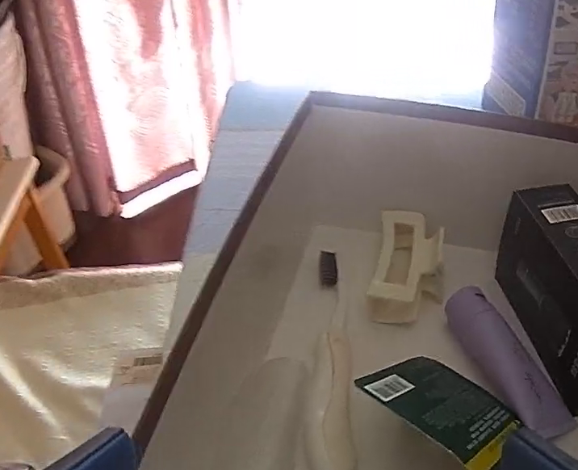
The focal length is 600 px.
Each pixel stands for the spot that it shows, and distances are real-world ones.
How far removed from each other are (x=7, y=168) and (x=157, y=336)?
70.7 centimetres

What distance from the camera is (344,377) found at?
14.33 inches

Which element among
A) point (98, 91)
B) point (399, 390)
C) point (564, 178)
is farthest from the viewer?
point (98, 91)

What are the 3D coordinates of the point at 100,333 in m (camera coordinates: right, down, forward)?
(-0.255, 0.128, 0.778)

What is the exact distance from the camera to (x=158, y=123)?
1664 millimetres

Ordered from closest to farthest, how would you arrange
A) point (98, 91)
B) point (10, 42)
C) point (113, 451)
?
point (113, 451) < point (10, 42) < point (98, 91)

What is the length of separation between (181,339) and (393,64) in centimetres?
53.3

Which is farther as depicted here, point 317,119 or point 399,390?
point 317,119

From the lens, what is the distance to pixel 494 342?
353 millimetres

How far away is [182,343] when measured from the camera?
259 millimetres

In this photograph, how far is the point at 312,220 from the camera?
1.502 feet

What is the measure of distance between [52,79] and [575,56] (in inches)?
52.87

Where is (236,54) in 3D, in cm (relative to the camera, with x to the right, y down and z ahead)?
(-14.0, -47.8, 154.5)

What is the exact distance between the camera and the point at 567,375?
1.091 feet

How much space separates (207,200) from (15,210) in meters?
0.799

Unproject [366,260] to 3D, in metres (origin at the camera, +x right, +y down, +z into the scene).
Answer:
(0.057, 0.018, 0.443)

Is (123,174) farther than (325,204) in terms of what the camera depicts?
Yes

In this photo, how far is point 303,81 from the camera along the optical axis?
670 millimetres

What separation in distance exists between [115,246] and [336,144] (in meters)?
1.368

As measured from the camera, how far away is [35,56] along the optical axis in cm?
141.5

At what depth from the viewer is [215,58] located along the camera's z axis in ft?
5.094

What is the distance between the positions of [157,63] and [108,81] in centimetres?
14.0

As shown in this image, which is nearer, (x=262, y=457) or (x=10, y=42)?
(x=262, y=457)
